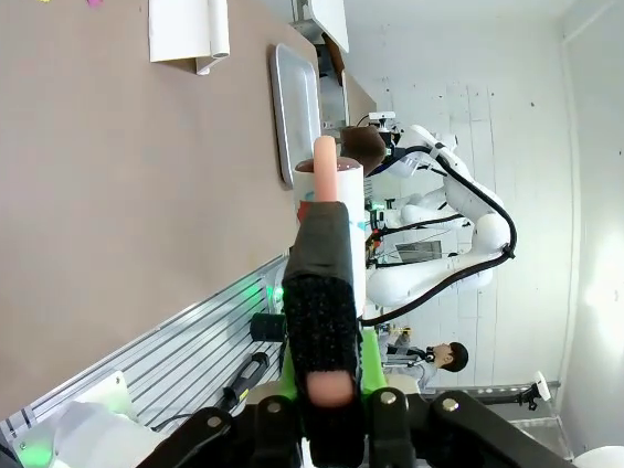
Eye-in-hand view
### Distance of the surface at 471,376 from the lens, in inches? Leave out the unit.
157.6

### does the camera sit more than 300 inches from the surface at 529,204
No.

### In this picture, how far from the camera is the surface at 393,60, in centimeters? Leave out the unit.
371.0

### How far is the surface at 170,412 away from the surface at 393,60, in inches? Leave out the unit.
151.2

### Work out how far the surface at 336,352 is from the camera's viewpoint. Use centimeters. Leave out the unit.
10.4

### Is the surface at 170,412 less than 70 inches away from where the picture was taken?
Yes.

